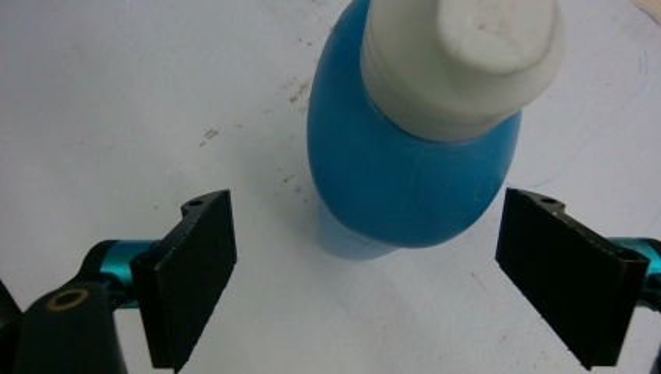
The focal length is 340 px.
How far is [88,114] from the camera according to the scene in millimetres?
244

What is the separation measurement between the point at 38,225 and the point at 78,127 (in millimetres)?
72

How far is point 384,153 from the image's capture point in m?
0.070

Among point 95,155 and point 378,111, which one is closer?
point 378,111

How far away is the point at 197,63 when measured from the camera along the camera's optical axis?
0.256 m

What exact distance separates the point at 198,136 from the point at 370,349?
0.189 m

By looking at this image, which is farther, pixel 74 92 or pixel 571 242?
pixel 74 92

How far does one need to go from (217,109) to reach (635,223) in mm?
319

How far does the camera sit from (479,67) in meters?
0.045

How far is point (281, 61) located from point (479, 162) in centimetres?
22.1

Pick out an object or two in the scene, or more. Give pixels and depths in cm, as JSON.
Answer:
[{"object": "upright blue bottle", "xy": [413, 164], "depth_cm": 6.9}]

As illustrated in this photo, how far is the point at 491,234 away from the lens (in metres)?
0.240

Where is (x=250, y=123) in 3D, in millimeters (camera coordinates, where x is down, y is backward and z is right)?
(-46, -248, -58)

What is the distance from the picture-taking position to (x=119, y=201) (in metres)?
0.232

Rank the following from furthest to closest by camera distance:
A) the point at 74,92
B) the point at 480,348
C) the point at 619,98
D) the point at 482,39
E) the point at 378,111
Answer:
the point at 619,98 > the point at 74,92 > the point at 480,348 > the point at 378,111 > the point at 482,39

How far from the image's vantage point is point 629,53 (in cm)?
27.8

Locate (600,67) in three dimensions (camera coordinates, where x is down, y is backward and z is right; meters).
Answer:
(-0.097, -0.274, 0.221)

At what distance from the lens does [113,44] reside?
0.256 m
